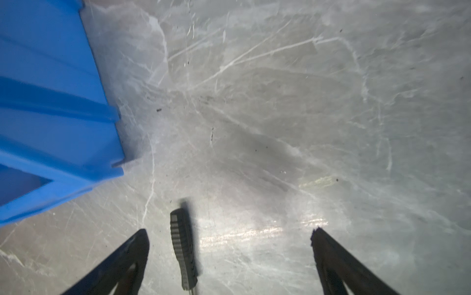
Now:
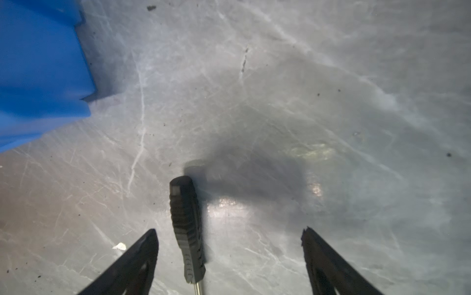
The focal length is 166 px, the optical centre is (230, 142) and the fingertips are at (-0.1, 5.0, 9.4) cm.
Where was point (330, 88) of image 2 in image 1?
[261, 146]
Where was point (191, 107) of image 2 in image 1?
[183, 163]
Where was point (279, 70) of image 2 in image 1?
[232, 138]
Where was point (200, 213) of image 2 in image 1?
[191, 235]
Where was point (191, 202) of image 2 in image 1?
[184, 224]
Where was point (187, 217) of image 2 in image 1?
[181, 235]
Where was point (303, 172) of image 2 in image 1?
[255, 199]
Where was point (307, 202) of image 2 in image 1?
[261, 220]
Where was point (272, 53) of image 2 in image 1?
[226, 129]
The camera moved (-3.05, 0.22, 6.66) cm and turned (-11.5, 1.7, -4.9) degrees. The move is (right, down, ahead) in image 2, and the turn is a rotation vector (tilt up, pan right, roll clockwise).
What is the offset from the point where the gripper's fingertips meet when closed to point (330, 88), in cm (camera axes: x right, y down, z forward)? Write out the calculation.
Match in image 1: (261, 146)
Lens distortion: small
Without the rotation = (261, 146) rotated by (11.5, -1.7, 4.9) degrees = (257, 115)
Disparity in x = 257 - 330 = -73 px
Pixels from centre = 257 - 230 = 27 px
Depth = (focal length * move right - pixels from centre * move ahead) / disparity = (166 * (-3.05) - 27 * 6.66) / (-73) = (-506.3 - 179.82) / (-73) = -686.12 / (-73) = 9.4 cm
Right of the camera ≈ 5.7 cm
Down from the camera ≈ -2.9 cm
From the fingertips = (right, down, depth) - fingertips = (5.7, -2.9, 9.4) - (-0.1, 5.0, 9.4) = (5.8, -7.9, 0.0) cm
Between the fingers? no
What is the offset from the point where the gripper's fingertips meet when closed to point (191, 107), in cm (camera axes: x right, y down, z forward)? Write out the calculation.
Match in image 1: (183, 163)
Lens distortion: small, but non-square pixels can throw off triangulation
Depth by eye ≈ 11.0 cm
Right of the camera = (x - centre x) * depth / focal length = (191 - 230) * 11.0 / 166 = -2.6 cm
Down from the camera = (y - centre y) * depth / focal length = (107 - 142) * 11.0 / 166 = -2.3 cm
From the fingertips = (right, down, depth) - fingertips = (-2.6, -2.3, 11.0) - (-0.1, 5.0, 9.4) = (-2.5, -7.3, 1.6) cm
Between the fingers? no
